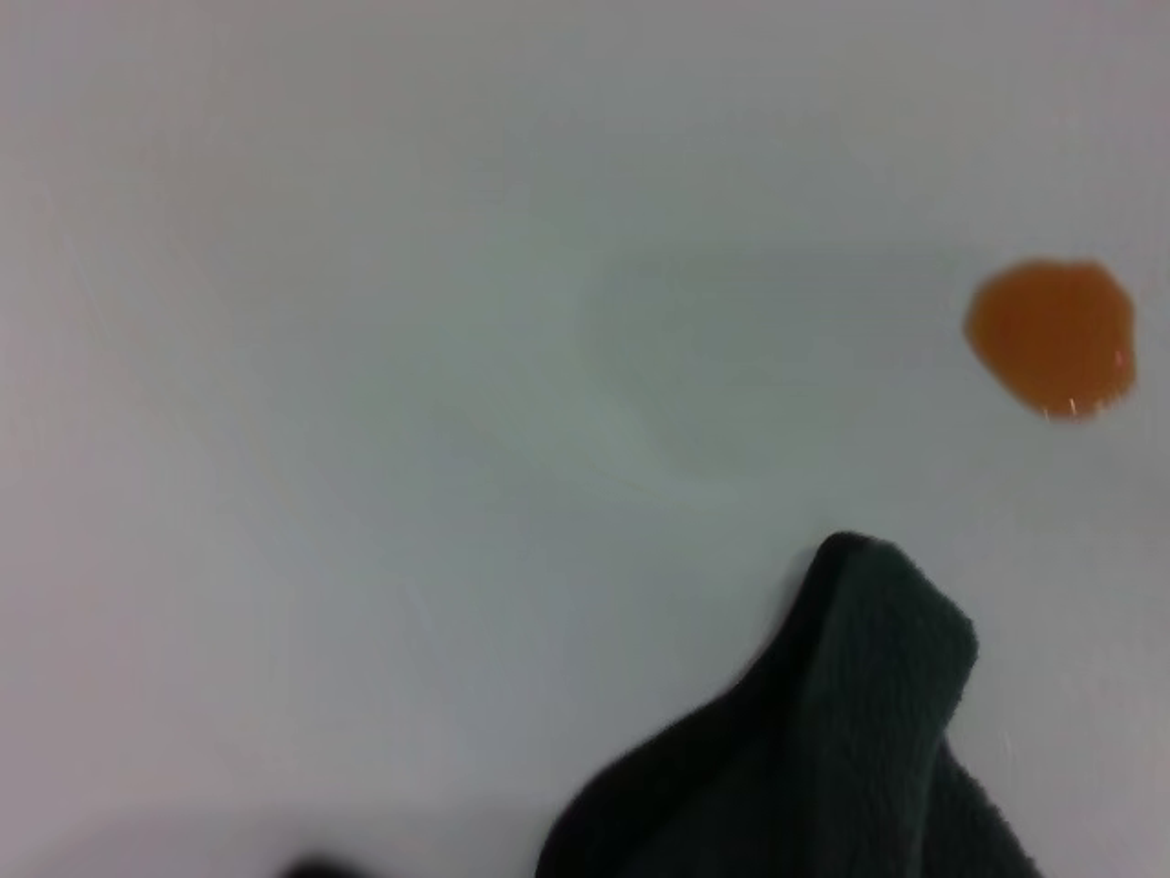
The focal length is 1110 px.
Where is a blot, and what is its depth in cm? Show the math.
Pixel: (1053, 337)
Edges: (967, 340), (1134, 340)
Size in pixels = 1134 - 967 = 167 px
Physical size: about 4.0 cm
Distance = focal length * physical size / size in pixels = 1110 * 4.0 / 167 = 26.6 cm
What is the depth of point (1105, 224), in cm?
28.9
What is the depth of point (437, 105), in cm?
29.1
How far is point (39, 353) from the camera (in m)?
0.245
